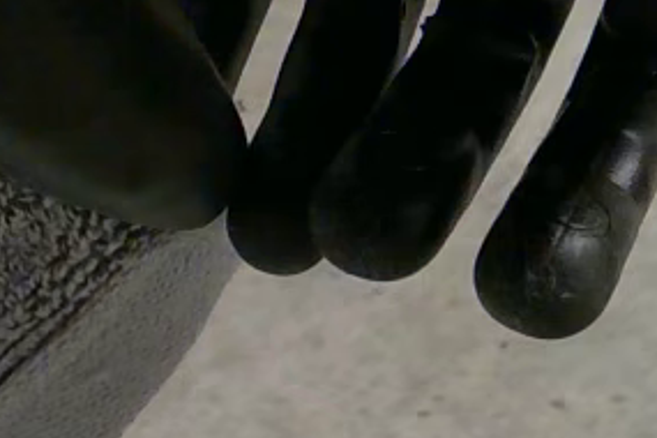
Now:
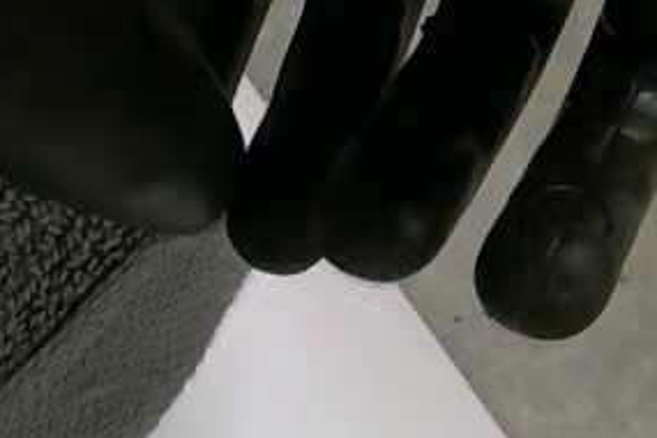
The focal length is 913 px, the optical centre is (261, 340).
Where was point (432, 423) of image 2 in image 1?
out of view
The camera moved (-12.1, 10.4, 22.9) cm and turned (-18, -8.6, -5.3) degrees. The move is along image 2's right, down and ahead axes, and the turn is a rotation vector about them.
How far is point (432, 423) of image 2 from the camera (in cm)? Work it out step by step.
In image 1: out of view, so can't triangulate
Depth by eye ~ 48.2 cm
